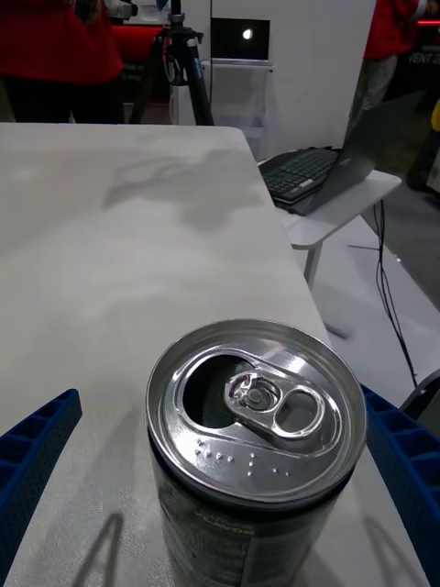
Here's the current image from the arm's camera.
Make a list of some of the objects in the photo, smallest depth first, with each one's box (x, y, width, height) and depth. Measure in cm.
1. opened drink can: [147, 319, 220, 268], 8.1 cm
2. small white table: [0, 124, 427, 463], 34.7 cm
3. white stand: [278, 171, 124, 167], 75.5 cm
4. black laptop: [259, 92, 165, 124], 88.2 cm
5. black keyboard: [259, 149, 79, 56], 90.9 cm

